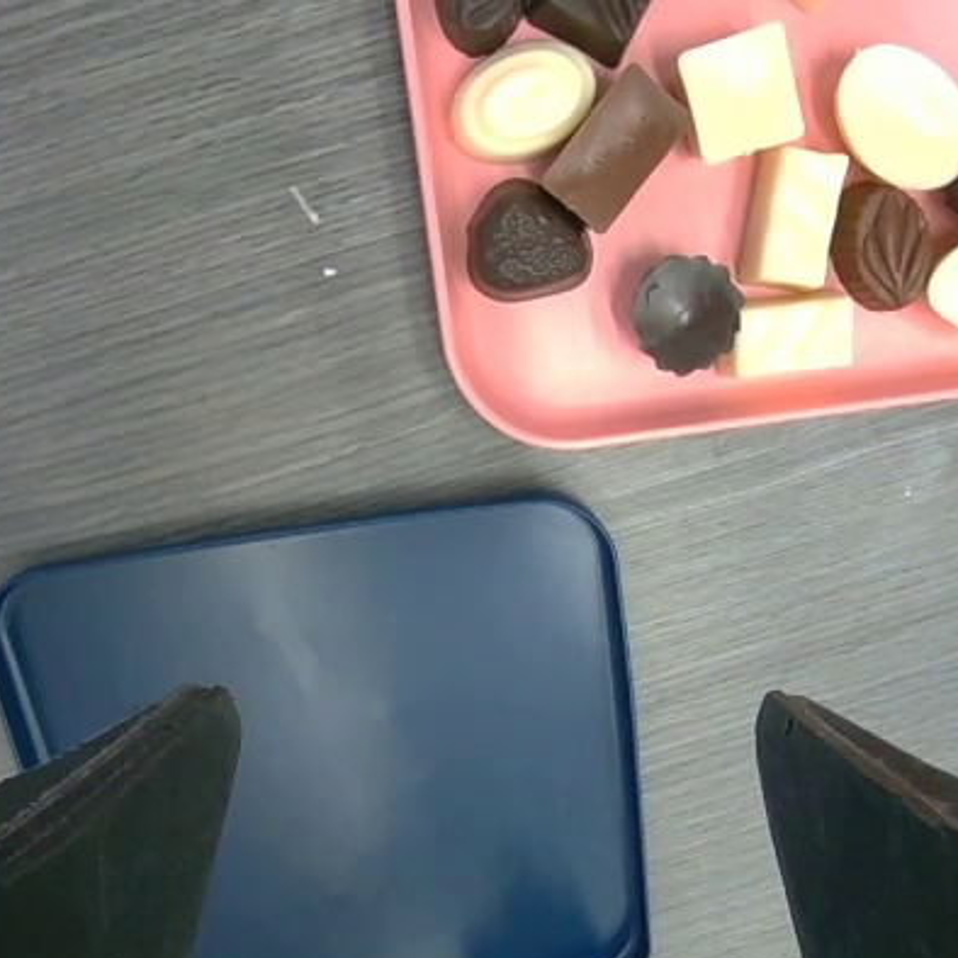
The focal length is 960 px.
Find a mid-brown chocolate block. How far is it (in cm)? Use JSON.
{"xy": [635, 127], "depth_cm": 23.3}
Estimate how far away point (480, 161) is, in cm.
24.4
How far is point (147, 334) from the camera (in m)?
0.256
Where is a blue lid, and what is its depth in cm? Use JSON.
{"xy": [429, 861], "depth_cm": 32.1}
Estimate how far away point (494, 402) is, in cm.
26.5
